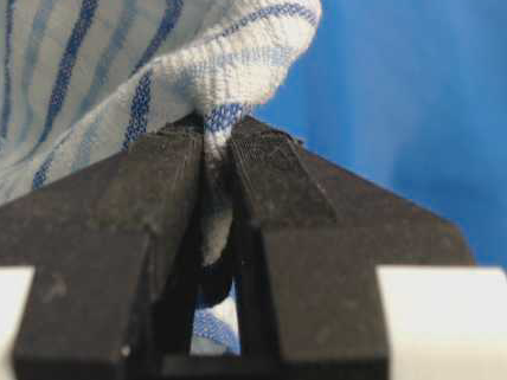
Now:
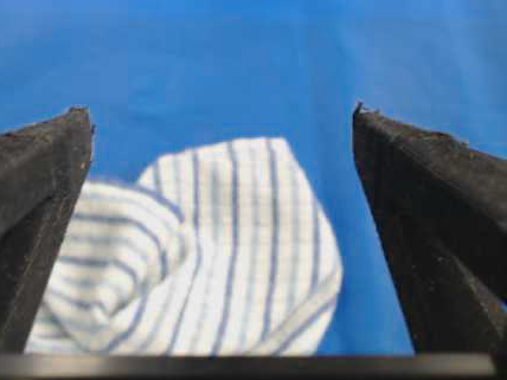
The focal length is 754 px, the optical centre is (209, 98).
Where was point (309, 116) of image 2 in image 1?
[297, 73]
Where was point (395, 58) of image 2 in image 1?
[386, 12]
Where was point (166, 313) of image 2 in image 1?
hidden
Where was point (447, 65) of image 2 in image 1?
[440, 20]
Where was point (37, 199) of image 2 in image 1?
on the gripper
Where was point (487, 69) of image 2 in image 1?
[481, 24]
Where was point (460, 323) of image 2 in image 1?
on the gripper
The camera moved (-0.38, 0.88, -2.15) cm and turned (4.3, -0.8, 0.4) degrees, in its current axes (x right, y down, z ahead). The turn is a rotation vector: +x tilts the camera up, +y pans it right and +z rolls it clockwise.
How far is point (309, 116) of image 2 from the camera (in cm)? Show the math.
Match in image 1: (297, 73)
Lens distortion: small
Without the rotation = (297, 73) rotated by (-4.3, 0.8, -0.4) degrees = (308, 129)
Parallax in y = 129 - 116 = 13 px
Pixels from centre = 129 - 98 = 31 px
Depth = (focal length * move down - pixels from centre * move ahead) / parallax = (754 * 0.88 - 31 * (-2.15)) / 13 = (663.52 - (-66.65)) / 13 = 730.17 / 13 = 56.2 cm
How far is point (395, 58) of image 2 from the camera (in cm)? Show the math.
Match in image 1: (386, 12)
Lens distortion: small
Without the rotation = (386, 12) rotated by (-4.3, 0.8, -0.4) degrees = (396, 67)
Parallax in y = 67 - 58 = 9 px, too small to triangulate
Estimated depth ≈ 60.7 cm
